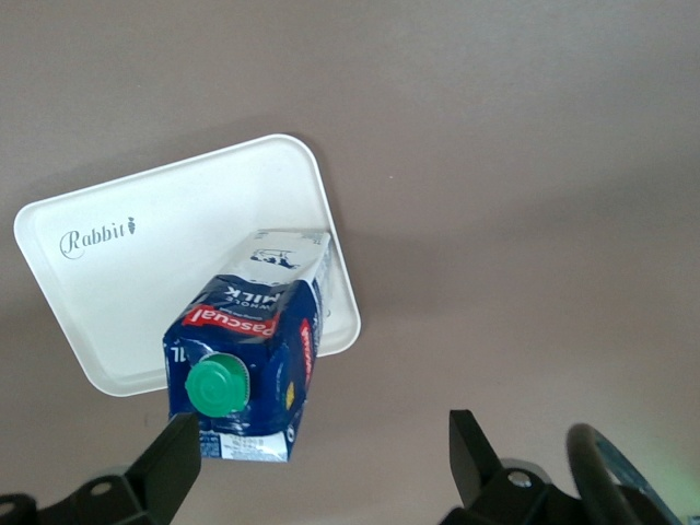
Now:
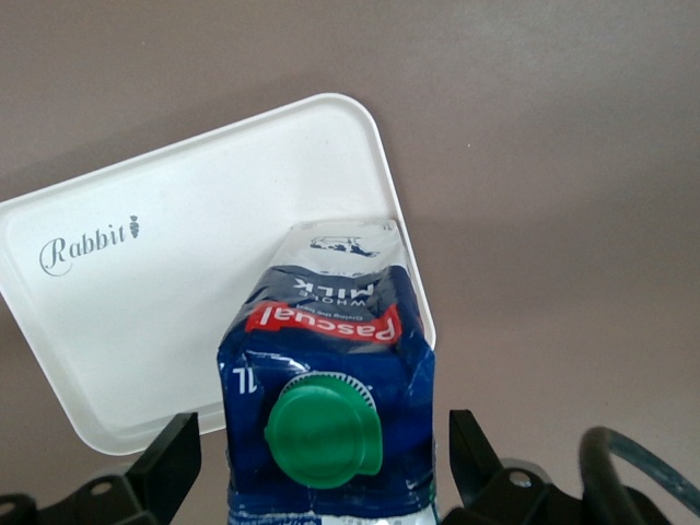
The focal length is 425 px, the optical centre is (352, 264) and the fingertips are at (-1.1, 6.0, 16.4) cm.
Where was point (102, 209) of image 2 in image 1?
[107, 211]
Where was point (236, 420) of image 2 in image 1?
[173, 377]
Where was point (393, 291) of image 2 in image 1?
[284, 302]
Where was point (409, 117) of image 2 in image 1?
[344, 153]
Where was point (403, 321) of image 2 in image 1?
[278, 324]
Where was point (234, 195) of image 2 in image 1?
[207, 206]
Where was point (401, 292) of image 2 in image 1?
[290, 303]
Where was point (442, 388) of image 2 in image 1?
[368, 364]
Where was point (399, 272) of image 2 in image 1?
[299, 286]
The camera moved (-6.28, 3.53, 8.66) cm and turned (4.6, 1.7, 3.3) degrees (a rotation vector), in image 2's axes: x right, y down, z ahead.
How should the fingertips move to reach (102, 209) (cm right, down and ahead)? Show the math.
In image 1: (107, 211)
Lens distortion: small
Without the rotation = (107, 211) rotated by (-4.6, -1.7, -3.3) degrees = (90, 259)
Disparity in y = 259 - 209 = 50 px
Pixels from centre = 259 - 264 = -5 px
Depth = (focal length · move down - pixels from centre · move ahead) / disparity = (425 · 3.53 - (-5) · 8.66) / 50 = (1500.25 - (-43.3)) / 50 = 1543.55 / 50 = 30.9 cm
Right of the camera ≈ -18.5 cm
Down from the camera ≈ -4.0 cm
From the fingertips = (right, down, depth) - fingertips = (-18.5, -4.0, 30.9) - (-1.1, 6.0, 16.4) = (-17.4, -10.0, 14.5) cm
Would closing now pinch that exact spot? no
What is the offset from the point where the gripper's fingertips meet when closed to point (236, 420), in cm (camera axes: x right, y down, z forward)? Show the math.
In image 1: (173, 377)
Lens distortion: small
Without the rotation = (173, 377) rotated by (-4.6, -1.7, -3.3) degrees = (161, 427)
Disparity in x = 161 - 236 = -75 px
Pixels from centre = 161 - 352 = -191 px
Depth = (focal length · move right - pixels from centre · move ahead) / disparity = (425 · (-6.28) - (-191) · 8.66) / (-75) = (-2669 - (-1654.06)) / (-75) = -1014.94 / (-75) = 13.5 cm
Right of the camera = (x - centre x) · depth / focal length = (236 - 352) · 13.5 / 425 = -3.7 cm
Down from the camera = (y - centre y) · depth / focal length = (420 - 264) · 13.5 / 425 = 5.0 cm
From the fingertips = (right, down, depth) - fingertips = (-3.7, 5.0, 13.5) - (-1.1, 6.0, 16.4) = (-2.6, -1.0, -2.9) cm
Would closing now pinch that exact spot? maybe
